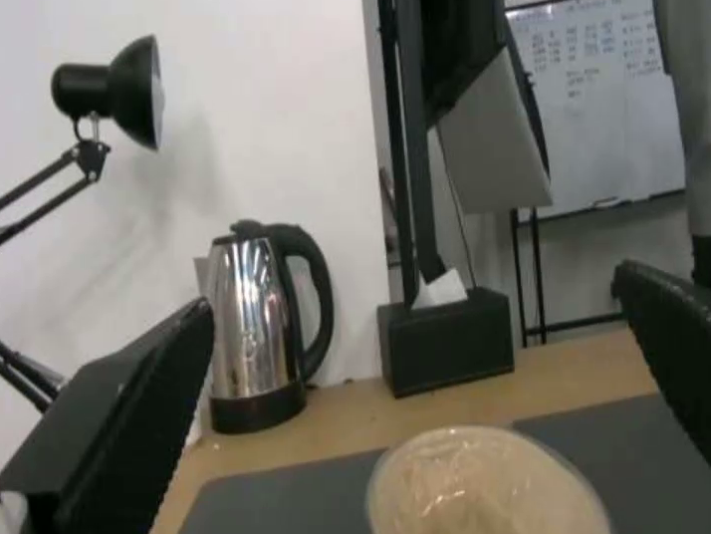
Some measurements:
more distant: the bowl near (492, 516) or pixel (547, 276): pixel (547, 276)
measured depth of pixel (404, 312): 785 millimetres
pixel (371, 265) depth estimate: 856 millimetres
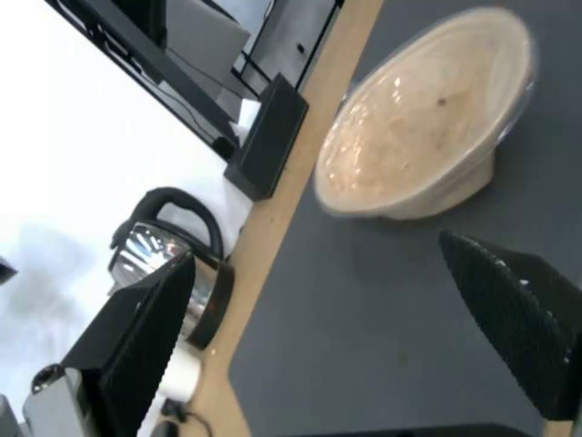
more distant: the bowl near (424, 115) or pixel (211, 47): pixel (211, 47)
measured depth of pixel (53, 271): 596 millimetres
pixel (235, 199) depth estimate: 739 millimetres
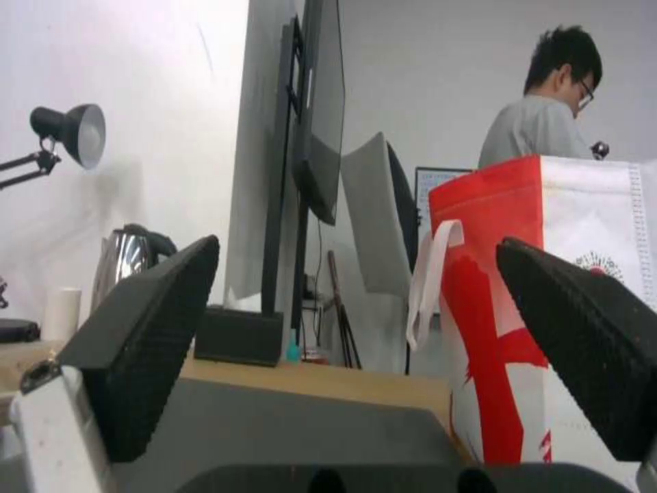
more distant: pixel (356, 57) or the bag near (494, 301): pixel (356, 57)
measured depth of pixel (473, 346): 366 millimetres
pixel (378, 427) depth estimate: 535 millimetres
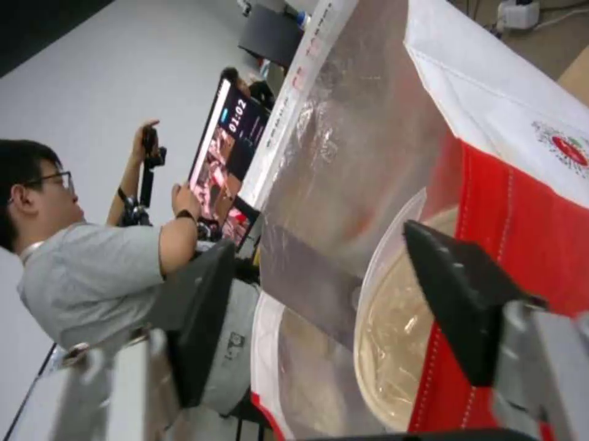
more distant: pixel (62, 337) or pixel (34, 331): pixel (34, 331)
measured depth of pixel (154, 260): 717 millimetres
pixel (119, 242) depth estimate: 708 millimetres
